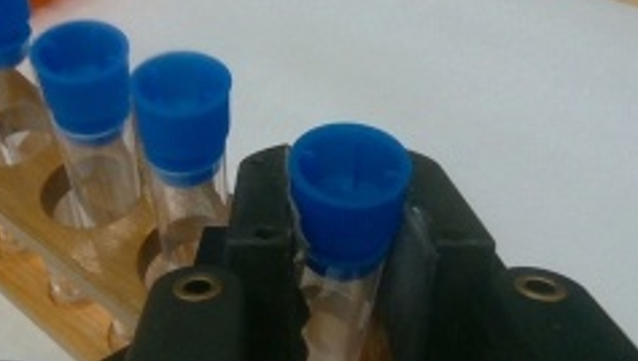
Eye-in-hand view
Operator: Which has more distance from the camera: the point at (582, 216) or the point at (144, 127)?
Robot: The point at (582, 216) is further.
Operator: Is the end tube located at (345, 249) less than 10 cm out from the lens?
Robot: yes
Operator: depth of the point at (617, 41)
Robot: Estimated at 31.6 cm.
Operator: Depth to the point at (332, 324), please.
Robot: 8.3 cm or so.
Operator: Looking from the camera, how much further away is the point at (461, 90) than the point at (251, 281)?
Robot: 21.3 cm farther.
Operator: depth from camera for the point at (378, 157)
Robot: It's roughly 8.2 cm from the lens.
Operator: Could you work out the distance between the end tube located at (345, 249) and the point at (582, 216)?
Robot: Looks like 18.8 cm.
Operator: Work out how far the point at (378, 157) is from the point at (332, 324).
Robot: It comes to 2.4 cm.
